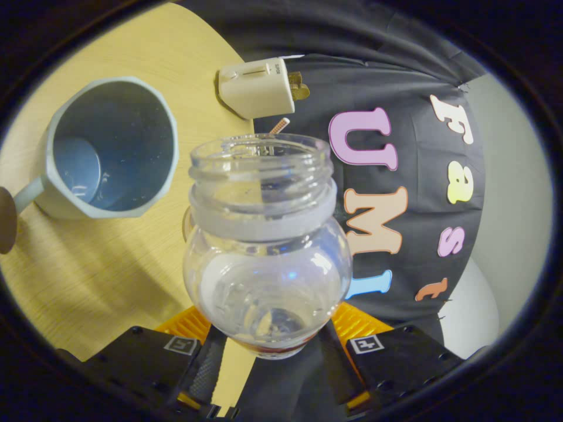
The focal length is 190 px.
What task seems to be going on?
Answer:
Gripping or moving a clear jar
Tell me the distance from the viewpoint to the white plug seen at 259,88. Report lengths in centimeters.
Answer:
35.1
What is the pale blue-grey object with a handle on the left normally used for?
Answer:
It is normally used for holding drinks.
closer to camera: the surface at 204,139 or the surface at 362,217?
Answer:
surface at 204,139
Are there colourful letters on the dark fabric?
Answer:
Yes, there are.
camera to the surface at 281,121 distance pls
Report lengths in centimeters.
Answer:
32.1
